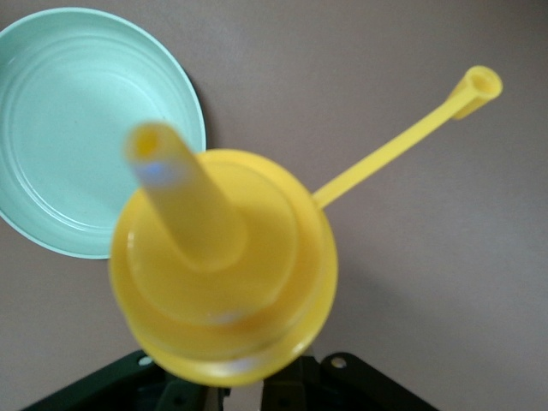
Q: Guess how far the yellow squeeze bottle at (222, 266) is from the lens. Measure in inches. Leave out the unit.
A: 3.0
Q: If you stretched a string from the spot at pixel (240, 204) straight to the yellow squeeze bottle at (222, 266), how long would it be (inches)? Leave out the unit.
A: 0.6
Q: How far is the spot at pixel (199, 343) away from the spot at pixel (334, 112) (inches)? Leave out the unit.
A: 9.9
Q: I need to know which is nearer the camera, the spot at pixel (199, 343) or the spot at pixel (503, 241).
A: spot at pixel (199, 343)
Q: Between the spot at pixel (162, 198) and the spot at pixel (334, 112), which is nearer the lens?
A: spot at pixel (162, 198)
